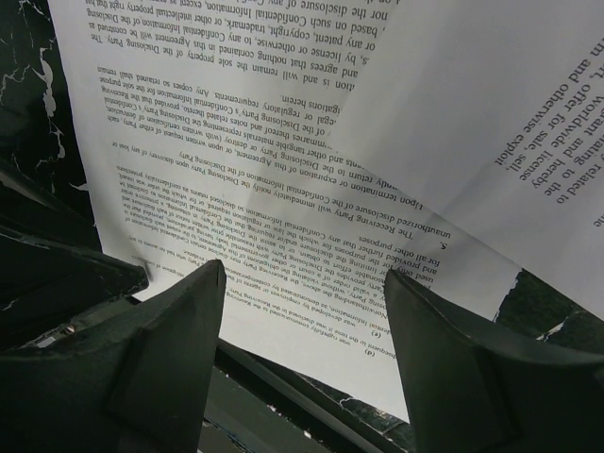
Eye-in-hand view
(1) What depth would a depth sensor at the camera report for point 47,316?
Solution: In camera coordinates, point 47,316 has a depth of 18.6 centimeters.
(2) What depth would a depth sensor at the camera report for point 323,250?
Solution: In camera coordinates, point 323,250 has a depth of 16.1 centimeters.
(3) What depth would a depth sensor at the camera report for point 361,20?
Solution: In camera coordinates, point 361,20 has a depth of 11.2 centimeters.
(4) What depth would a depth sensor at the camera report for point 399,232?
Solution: In camera coordinates, point 399,232 has a depth of 14.1 centimeters.
